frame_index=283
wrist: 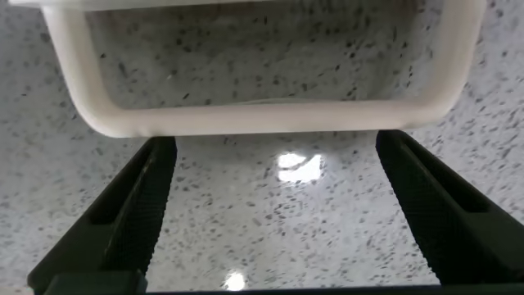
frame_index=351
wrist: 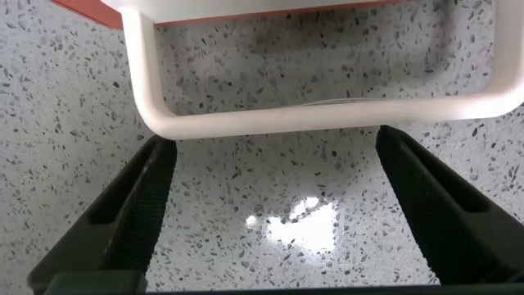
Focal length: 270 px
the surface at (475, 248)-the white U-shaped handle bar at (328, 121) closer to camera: surface at (475, 248)
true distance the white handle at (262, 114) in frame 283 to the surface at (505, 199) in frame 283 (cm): 15.7
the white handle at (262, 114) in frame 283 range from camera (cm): 10.3
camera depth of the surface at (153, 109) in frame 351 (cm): 10.5
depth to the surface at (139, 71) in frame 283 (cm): 13.3
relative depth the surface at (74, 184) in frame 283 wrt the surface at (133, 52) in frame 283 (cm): 2.7
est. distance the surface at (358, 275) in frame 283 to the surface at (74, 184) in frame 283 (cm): 19.0
